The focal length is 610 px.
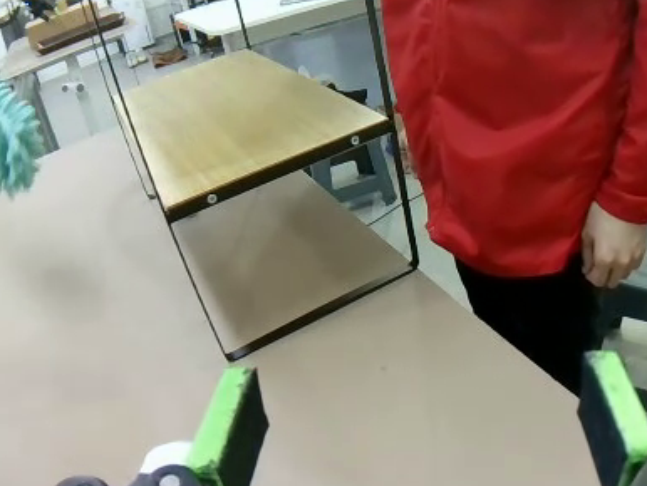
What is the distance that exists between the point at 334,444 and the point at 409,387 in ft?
0.250

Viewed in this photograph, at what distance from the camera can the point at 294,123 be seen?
1.767 ft

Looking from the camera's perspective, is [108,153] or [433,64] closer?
[433,64]

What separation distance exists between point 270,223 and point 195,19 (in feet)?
5.298

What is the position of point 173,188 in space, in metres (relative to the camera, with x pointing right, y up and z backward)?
(-0.123, 0.043, -0.480)

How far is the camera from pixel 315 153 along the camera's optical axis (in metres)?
0.488

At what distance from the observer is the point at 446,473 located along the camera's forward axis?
1.281 ft

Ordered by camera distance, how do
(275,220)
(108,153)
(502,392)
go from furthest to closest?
(108,153) > (275,220) > (502,392)

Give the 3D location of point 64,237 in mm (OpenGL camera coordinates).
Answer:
(-375, 4, -819)

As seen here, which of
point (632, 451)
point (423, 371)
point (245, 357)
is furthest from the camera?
point (245, 357)

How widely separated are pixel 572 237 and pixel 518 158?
0.114 metres

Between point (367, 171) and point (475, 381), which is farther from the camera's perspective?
point (367, 171)

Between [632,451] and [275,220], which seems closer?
[632,451]

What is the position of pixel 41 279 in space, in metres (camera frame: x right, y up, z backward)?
(-0.372, -0.051, -0.735)

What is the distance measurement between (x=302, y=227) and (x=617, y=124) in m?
0.367

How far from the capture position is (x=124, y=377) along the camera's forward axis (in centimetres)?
54.6

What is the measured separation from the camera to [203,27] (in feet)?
6.227

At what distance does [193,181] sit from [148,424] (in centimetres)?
21.0

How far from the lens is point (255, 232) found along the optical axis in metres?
0.716

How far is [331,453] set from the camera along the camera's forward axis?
430mm

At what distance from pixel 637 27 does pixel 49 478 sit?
640 mm

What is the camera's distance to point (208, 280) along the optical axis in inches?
25.64

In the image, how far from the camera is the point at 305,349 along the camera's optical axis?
1.738 ft
